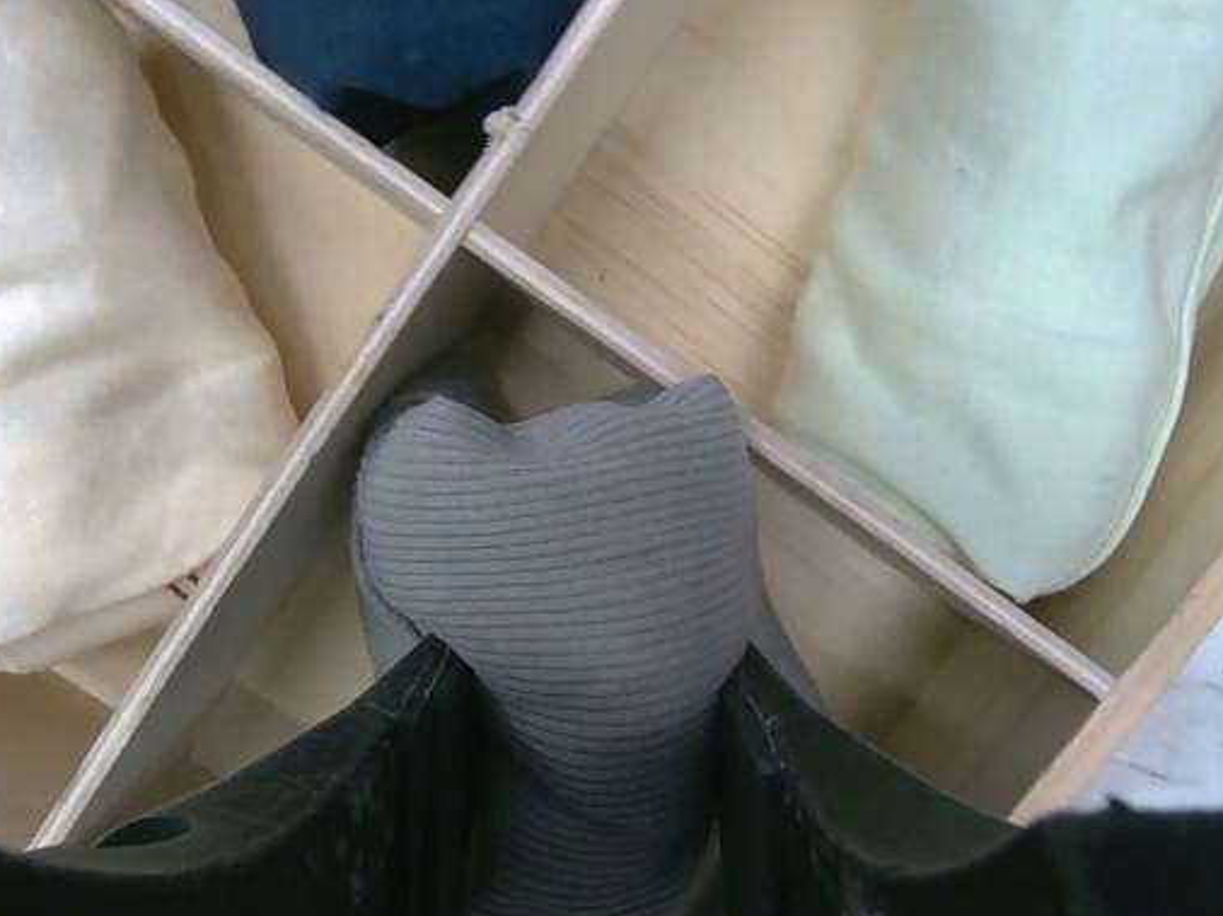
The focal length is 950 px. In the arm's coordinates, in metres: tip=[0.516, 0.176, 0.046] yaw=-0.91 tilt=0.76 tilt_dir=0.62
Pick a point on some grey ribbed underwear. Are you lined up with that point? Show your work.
Grey ribbed underwear: at (557, 523)
Where the gripper would land if lowered straight down: (596, 650)
Error right in the image ≈ -0.004 m
Error up in the image ≈ 0.022 m
Image right, in the arm's axes = (cos(yaw), sin(yaw)) = (cos(-0.91), sin(-0.91)) = (0.614, -0.790)
Image up, in the arm's axes = (-sin(yaw), cos(yaw)) = (0.790, 0.614)
Move = error right × image right + error up × image up = -0.004 × (0.614, -0.790) + 0.022 × (0.790, 0.614) = (0.015, 0.017) m
New position = tip + move = (0.516, 0.176) + (0.015, 0.017) = (0.531, 0.193) m
Length of the move = √(0.015² + 0.017²) = 0.023 m
Lined up (within 0.02 m)? 0.023 ≥ 0.02, so no
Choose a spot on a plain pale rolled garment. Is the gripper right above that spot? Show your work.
Plain pale rolled garment: at (1038, 257)
Where the gripper would land if lowered straight down: (596, 650)
Error right in the image ≈ 0.060 m
Error up in the image ≈ 0.056 m
Image right, in the arm's axes = (cos(yaw), sin(yaw)) = (cos(-0.91), sin(-0.91)) = (0.614, -0.790)
Image up, in the arm's axes = (-sin(yaw), cos(yaw)) = (0.790, 0.614)
Move = error right × image right + error up × image up = 0.060 × (0.614, -0.790) + 0.056 × (0.790, 0.614) = (0.081, -0.013) m
New position = tip + move = (0.516, 0.176) + (0.081, -0.013) = (0.597, 0.163) m
Length of the move = √(0.081² + (-0.013)²) = 0.082 m
Lined up (within 0.02 m)? 0.082 ≥ 0.02, so no
